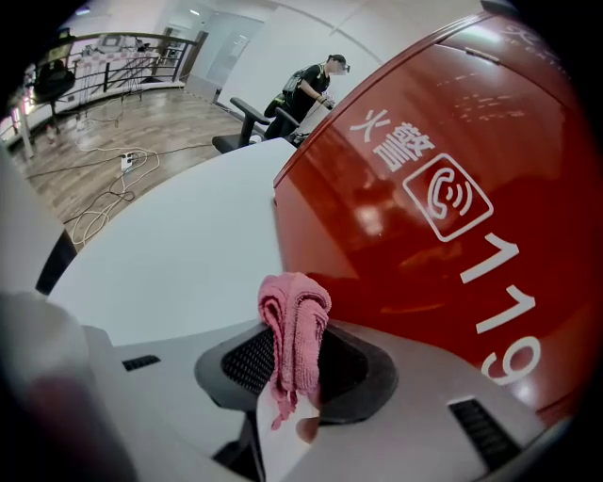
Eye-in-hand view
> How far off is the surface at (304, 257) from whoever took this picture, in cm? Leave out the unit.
13.9
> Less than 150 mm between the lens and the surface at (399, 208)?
yes
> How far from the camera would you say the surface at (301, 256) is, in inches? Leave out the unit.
5.6
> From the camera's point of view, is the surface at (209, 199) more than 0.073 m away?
yes
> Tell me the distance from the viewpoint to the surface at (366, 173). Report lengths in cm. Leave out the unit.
9.5
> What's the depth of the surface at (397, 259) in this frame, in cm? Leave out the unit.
7.4
